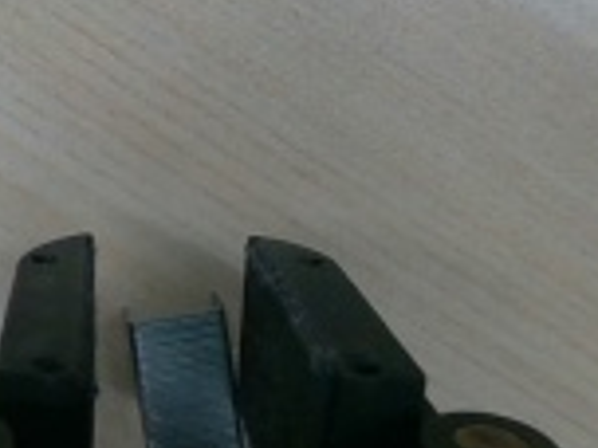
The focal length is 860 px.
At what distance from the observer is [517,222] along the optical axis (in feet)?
0.417

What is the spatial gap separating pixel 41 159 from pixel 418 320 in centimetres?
5.7

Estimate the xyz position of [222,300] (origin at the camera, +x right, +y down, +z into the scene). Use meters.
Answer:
(-0.011, 0.011, 0.119)

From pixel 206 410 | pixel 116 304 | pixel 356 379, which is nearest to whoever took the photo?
pixel 356 379

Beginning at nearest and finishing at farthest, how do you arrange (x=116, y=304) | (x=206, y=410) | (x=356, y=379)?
(x=356, y=379) → (x=206, y=410) → (x=116, y=304)

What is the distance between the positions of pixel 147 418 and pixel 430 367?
4.8 cm

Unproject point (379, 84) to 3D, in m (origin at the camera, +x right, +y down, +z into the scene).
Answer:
(0.010, -0.019, 0.120)

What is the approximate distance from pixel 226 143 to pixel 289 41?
1.6 cm

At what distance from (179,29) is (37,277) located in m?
0.043

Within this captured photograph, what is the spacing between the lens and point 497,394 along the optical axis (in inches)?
5.13

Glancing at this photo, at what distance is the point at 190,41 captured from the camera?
4.46 inches

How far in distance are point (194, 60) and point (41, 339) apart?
0.052 meters

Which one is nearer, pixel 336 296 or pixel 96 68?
pixel 336 296

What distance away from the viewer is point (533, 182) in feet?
0.416

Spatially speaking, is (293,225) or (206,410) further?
(293,225)

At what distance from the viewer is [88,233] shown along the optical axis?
0.111 meters

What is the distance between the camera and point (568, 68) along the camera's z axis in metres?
0.125

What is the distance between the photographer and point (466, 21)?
12.1 cm

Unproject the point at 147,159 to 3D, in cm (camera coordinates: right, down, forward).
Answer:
(-2.0, -0.9, 11.4)

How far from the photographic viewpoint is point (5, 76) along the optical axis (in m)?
0.108

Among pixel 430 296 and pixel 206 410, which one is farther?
pixel 430 296

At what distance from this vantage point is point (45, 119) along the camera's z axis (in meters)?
0.110

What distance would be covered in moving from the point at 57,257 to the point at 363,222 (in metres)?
0.045
